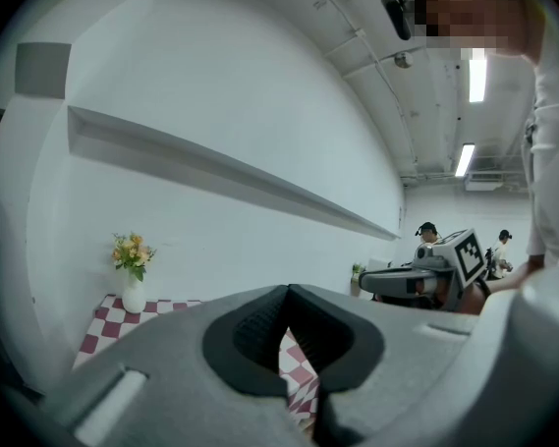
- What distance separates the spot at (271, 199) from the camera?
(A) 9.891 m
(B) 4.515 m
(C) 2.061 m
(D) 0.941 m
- D
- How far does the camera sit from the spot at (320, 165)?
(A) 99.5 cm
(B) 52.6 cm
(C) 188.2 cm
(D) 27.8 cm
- A
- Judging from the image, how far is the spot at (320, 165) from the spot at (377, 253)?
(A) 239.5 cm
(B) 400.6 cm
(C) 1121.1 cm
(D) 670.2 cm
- A
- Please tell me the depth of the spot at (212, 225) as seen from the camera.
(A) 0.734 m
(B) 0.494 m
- A
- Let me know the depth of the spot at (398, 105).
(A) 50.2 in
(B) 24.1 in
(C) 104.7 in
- A
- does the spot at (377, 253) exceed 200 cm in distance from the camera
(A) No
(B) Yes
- B
